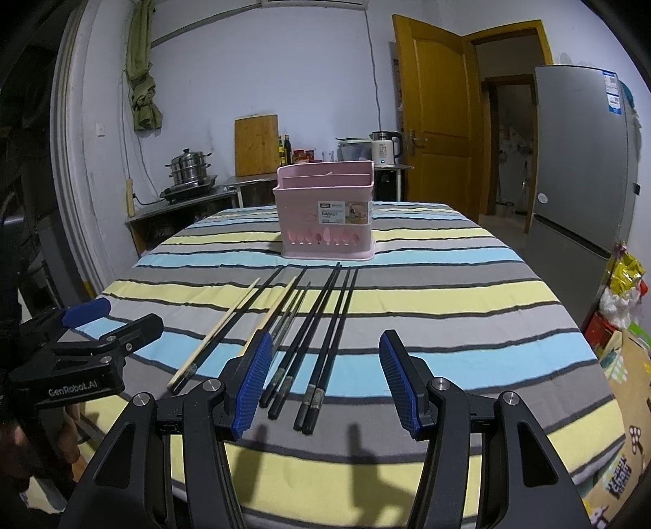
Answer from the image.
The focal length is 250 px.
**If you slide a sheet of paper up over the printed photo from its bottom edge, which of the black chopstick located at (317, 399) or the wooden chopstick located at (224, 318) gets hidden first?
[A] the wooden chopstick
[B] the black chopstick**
B

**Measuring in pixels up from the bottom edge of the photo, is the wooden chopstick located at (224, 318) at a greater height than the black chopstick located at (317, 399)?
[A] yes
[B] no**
A

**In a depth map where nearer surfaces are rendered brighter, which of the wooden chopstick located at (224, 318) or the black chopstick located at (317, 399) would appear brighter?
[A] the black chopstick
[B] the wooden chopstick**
A

